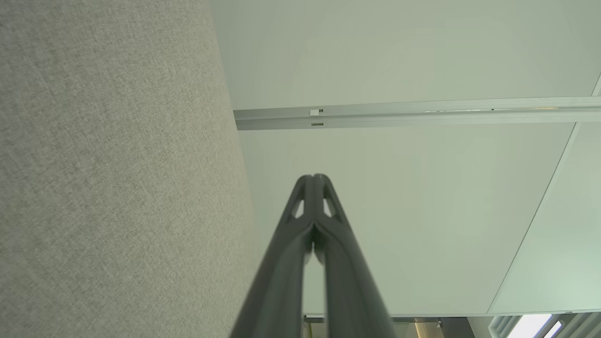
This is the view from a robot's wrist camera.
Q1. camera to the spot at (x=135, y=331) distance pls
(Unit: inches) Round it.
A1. It's 8 inches away.

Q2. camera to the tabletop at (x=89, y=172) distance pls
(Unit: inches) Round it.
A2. It's 6 inches away.

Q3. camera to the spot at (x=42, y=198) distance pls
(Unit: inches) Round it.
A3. It's 5 inches away.

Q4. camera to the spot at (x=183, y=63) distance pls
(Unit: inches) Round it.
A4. It's 11 inches away.

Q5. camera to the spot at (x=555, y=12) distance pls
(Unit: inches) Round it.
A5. It's 23 inches away.

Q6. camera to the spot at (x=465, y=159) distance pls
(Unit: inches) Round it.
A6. It's 31 inches away.

